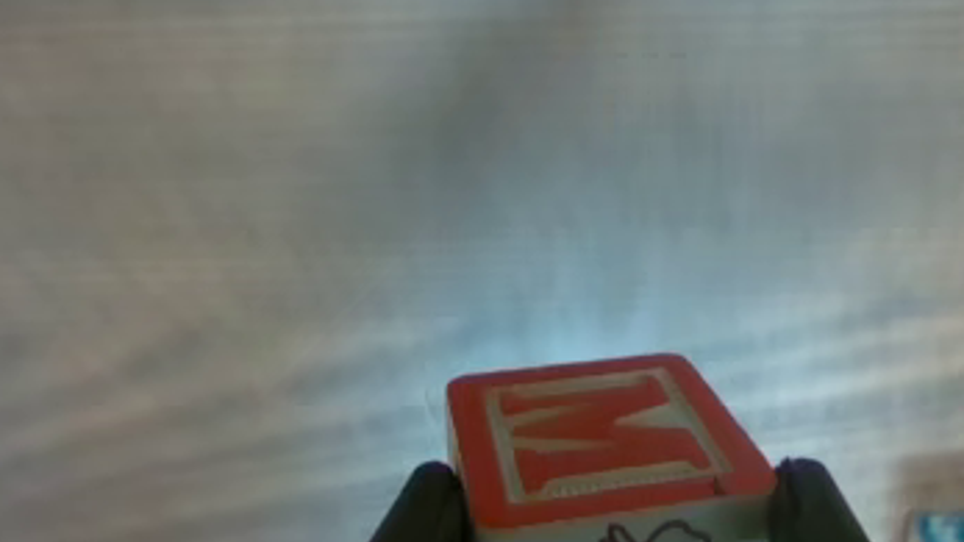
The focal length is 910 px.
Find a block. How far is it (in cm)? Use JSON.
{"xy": [618, 476], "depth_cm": 8.7}
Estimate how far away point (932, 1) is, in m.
0.201
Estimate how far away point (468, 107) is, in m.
0.208
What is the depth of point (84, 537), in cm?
24.6
